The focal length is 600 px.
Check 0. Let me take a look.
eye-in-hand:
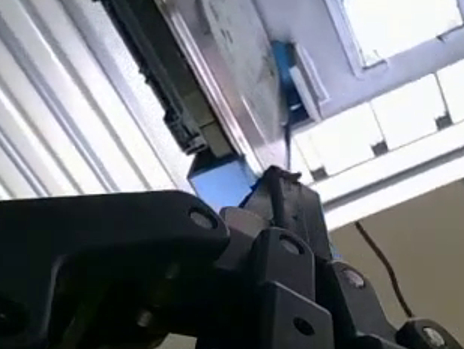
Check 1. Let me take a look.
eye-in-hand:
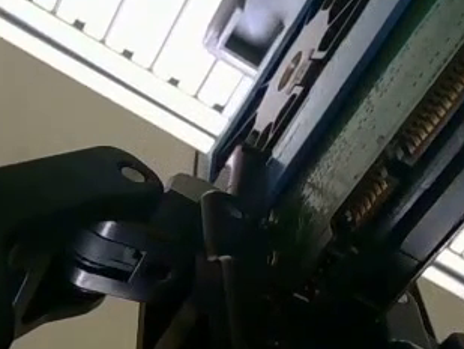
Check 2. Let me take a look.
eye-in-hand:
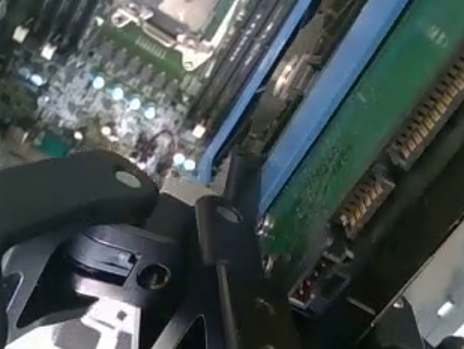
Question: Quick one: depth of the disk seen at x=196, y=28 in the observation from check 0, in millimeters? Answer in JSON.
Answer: {"value_mm": 181}

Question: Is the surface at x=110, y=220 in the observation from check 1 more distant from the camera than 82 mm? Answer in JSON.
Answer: {"value": true}

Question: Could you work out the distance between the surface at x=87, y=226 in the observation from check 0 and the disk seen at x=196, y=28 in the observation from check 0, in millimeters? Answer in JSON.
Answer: {"value_mm": 101}

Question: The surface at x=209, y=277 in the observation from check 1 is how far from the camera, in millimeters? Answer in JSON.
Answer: {"value_mm": 101}

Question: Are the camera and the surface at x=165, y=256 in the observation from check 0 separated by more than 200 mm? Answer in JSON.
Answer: {"value": false}

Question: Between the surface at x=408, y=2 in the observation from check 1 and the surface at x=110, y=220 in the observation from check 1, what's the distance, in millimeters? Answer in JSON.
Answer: {"value_mm": 72}

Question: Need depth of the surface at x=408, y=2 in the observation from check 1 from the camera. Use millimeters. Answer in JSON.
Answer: {"value_mm": 119}

